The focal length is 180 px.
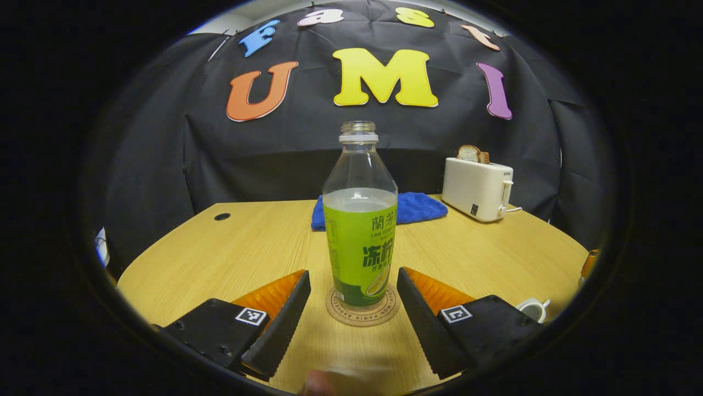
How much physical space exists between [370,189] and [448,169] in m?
0.42

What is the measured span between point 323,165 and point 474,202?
0.44 metres

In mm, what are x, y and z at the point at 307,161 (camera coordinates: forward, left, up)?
(515, 136, 139)

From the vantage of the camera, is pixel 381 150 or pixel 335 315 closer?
pixel 335 315

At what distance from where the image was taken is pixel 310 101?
450mm

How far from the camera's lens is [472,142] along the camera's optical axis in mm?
497

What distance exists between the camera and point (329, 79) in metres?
0.43

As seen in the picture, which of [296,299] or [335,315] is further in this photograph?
[335,315]

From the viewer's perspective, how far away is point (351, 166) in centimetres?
12.3

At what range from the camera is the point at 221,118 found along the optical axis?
45.7cm

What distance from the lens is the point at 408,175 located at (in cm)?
53.5

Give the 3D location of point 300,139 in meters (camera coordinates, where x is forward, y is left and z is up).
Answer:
(0.487, 0.156, 0.213)

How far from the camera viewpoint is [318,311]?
0.549 feet

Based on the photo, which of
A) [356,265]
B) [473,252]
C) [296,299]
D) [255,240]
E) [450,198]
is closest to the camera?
[296,299]

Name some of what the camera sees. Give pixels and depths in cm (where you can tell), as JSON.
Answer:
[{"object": "white teapot", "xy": [531, 309]}, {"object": "round coaster", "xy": [362, 311], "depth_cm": 15.9}]

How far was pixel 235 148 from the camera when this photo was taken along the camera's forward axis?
0.49 metres

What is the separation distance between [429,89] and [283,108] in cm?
48.8

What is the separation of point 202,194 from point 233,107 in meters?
0.43
